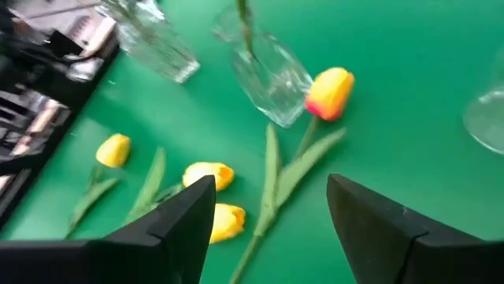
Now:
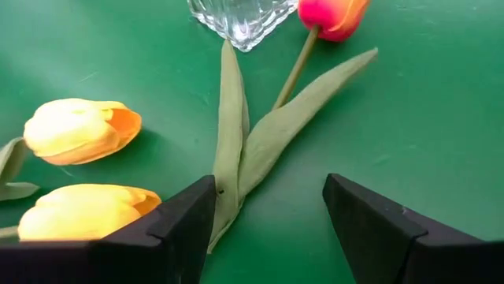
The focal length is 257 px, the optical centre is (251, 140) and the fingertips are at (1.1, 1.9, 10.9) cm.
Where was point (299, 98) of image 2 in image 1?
[304, 155]
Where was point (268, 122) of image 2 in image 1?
[289, 168]
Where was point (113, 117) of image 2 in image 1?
[220, 172]
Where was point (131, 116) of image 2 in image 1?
[228, 170]
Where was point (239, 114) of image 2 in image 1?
[274, 165]
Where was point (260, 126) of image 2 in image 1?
[284, 171]
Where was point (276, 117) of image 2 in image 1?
[293, 165]
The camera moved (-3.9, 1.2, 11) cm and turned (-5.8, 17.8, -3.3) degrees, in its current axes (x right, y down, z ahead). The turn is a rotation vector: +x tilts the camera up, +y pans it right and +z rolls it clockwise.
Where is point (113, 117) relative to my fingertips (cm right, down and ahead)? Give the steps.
In image 1: (220, 172)
Lens distortion: small
Corrected for the turn = (220, 172) rotated by (5.8, -17.8, 3.3) degrees = (132, 143)
Shift in y = 143 − 117 = 26 px
Pixels from centre = 143 − 140 = 3 px
Depth = (focal length × move down − pixels from centre × move ahead) / shift = (257 × 1.2 − 3 × 11) / 26 = (308.4 − 33) / 26 = 275.4 / 26 = 10.6 cm
Right of the camera = (x − centre x) × depth / focal length = (113 − 251) × 10.6 / 257 = -5.7 cm
Down from the camera = (y − centre y) × depth / focal length = (117 − 140) × 10.6 / 257 = -0.9 cm
Offset = (right, down, depth) − fingertips = (-5.7, -0.9, 10.6) − (1.1, 1.9, 10.9) = (-6.8, -2.8, -0.3) cm
Between the fingers? no
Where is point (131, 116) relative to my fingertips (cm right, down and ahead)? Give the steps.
In image 1: (228, 170)
Lens distortion: small
Corrected for the turn = (228, 170) rotated by (5.8, -17.8, 3.3) degrees = (142, 141)
Shift in y = 141 − 116 = 25 px
Pixels from centre = 141 − 140 = 1 px
Depth = (focal length × move down − pixels from centre × move ahead) / shift = (257 × 1.2 − 1 × 11) / 25 = (308.4 − 11) / 25 = 297.4 / 25 = 11.9 cm
Right of the camera = (x − centre x) × depth / focal length = (131 − 251) × 11.9 / 257 = -5.6 cm
Down from the camera = (y − centre y) × depth / focal length = (116 − 140) × 11.9 / 257 = -1.1 cm
Offset = (right, down, depth) − fingertips = (-5.6, -1.1, 11.9) − (1.1, 1.9, 10.9) = (-6.7, -3.0, 1.0) cm
Between the fingers? no
